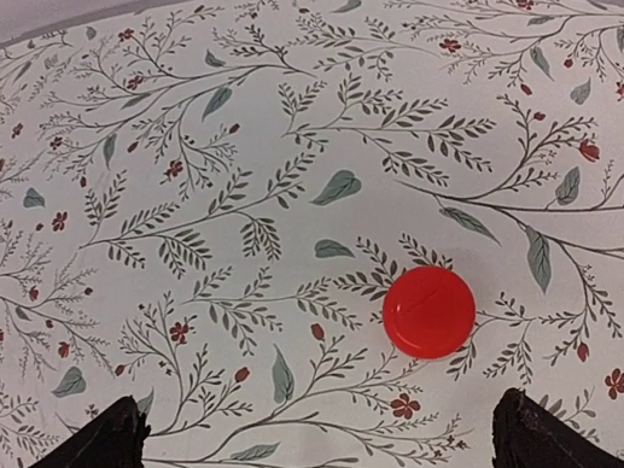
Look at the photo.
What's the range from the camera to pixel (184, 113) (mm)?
Roughly 291 mm
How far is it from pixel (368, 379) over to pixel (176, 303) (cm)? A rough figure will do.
Roughly 12 cm
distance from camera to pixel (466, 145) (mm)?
Roughly 246 mm
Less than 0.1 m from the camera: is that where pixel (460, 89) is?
No
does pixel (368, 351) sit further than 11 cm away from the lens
Yes
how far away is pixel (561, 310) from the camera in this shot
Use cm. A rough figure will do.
Roughly 20 cm
